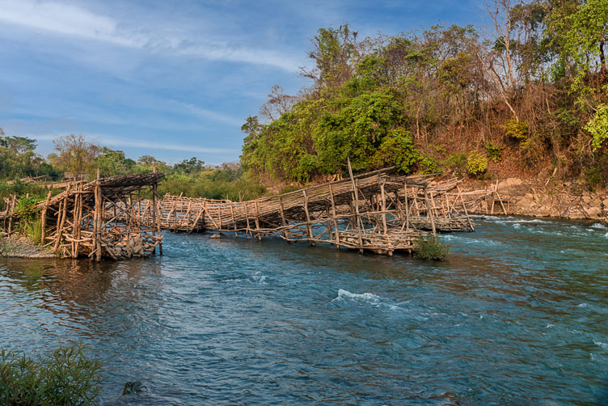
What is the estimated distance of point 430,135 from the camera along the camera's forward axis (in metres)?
42.0

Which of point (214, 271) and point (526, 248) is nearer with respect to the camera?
point (214, 271)

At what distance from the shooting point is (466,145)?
129 feet

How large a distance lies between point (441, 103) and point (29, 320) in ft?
130

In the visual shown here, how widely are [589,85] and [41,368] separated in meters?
33.7

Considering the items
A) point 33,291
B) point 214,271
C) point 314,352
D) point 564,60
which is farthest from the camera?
point 564,60

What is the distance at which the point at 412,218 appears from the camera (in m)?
24.0

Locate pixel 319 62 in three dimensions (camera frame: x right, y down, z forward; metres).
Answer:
(1.98, -17.66, 50.72)

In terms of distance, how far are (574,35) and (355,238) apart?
68.9ft

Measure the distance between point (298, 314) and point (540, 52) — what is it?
112ft

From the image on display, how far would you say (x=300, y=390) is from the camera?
6.99 metres

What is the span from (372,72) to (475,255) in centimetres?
2742

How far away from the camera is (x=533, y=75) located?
34375 millimetres

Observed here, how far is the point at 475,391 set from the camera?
685 cm

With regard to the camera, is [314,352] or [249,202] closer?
[314,352]

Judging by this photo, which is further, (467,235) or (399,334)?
(467,235)

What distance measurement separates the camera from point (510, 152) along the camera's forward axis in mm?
35812

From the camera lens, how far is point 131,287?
43.4 ft

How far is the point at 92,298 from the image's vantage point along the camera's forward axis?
39.2ft

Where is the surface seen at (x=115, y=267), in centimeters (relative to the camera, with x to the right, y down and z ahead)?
(-753, 256, 1606)

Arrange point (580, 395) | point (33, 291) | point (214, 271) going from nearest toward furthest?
1. point (580, 395)
2. point (33, 291)
3. point (214, 271)

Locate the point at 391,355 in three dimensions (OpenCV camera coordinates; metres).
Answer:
(1.79, 3.11, 8.22)

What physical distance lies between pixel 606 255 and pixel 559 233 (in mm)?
5843
